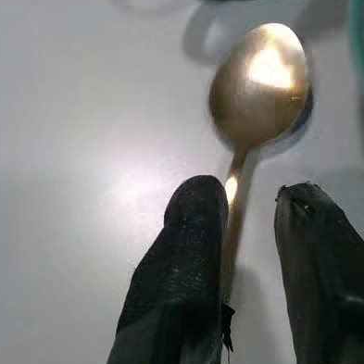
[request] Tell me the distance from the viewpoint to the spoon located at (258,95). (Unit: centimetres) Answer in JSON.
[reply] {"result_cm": 14.0}
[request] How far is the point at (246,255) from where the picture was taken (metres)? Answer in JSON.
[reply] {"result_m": 0.117}
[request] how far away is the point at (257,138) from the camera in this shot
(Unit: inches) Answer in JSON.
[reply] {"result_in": 5.2}
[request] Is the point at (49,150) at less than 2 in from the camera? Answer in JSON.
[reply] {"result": false}
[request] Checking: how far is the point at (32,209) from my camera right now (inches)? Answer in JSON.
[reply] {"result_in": 5.6}
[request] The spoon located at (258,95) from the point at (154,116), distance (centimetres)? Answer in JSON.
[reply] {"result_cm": 4.3}
